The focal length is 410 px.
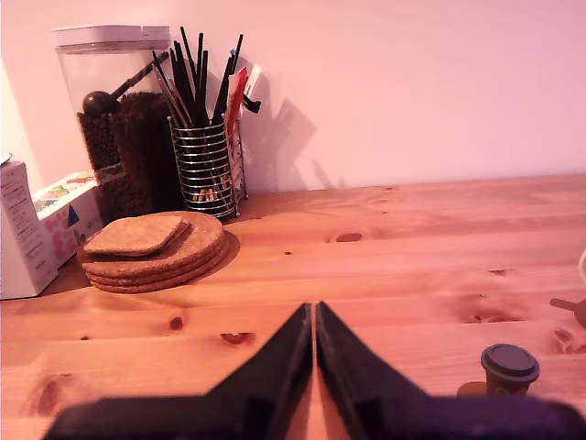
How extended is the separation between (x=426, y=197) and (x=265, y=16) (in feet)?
1.23

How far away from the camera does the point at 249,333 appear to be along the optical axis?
15.60 inches

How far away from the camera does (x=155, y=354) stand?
383 mm

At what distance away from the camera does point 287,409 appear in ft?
0.25

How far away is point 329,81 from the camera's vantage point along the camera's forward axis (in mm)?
677

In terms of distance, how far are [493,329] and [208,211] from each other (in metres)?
0.42

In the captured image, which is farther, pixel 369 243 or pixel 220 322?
pixel 369 243

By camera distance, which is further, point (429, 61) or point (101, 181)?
point (429, 61)

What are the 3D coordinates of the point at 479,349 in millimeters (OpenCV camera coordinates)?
(153, 105, 346)

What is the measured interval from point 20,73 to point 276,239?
0.50 metres

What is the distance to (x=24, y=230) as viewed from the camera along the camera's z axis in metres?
0.46

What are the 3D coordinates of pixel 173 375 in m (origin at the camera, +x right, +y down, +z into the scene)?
(-0.105, 0.130, 0.356)

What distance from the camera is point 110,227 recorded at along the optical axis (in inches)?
20.42

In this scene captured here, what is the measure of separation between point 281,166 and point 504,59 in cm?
40.2

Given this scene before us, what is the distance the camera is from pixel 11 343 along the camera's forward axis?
42.0 cm

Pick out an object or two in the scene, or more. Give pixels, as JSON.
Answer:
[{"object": "wire-mesh pen holder", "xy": [209, 168]}]

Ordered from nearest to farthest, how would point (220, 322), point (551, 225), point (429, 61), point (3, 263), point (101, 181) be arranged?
point (220, 322), point (3, 263), point (551, 225), point (101, 181), point (429, 61)

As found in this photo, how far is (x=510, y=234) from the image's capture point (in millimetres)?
524
